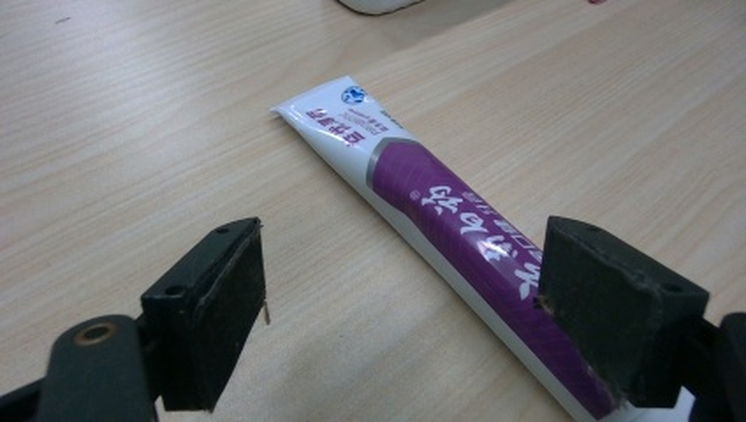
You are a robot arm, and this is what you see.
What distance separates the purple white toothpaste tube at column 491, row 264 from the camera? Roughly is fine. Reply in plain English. About 5 inches from the camera.
